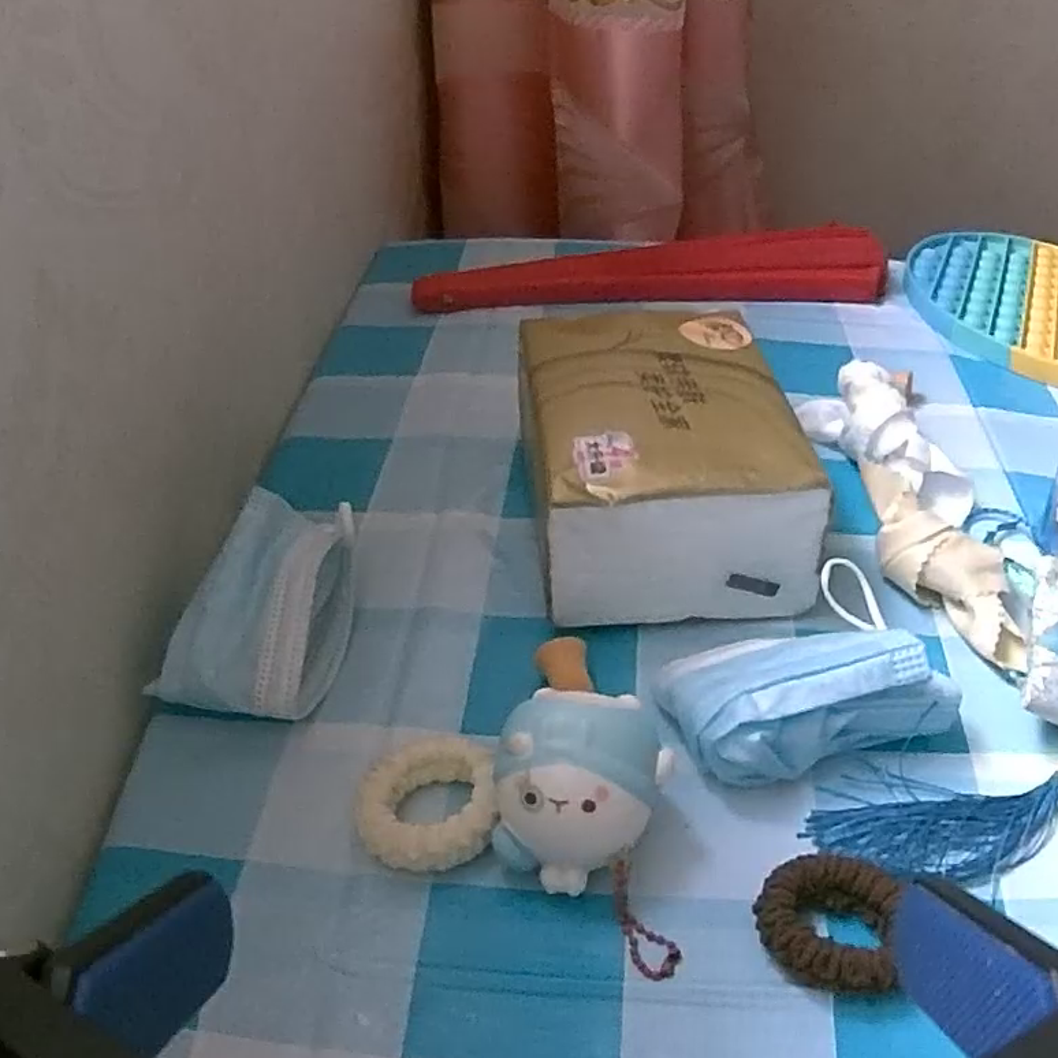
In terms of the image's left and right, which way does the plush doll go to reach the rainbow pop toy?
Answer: right
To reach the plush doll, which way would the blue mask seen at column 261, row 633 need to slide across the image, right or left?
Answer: right
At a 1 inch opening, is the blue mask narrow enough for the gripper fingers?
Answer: No
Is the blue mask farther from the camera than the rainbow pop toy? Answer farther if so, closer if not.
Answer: closer
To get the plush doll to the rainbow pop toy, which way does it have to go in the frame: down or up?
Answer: up
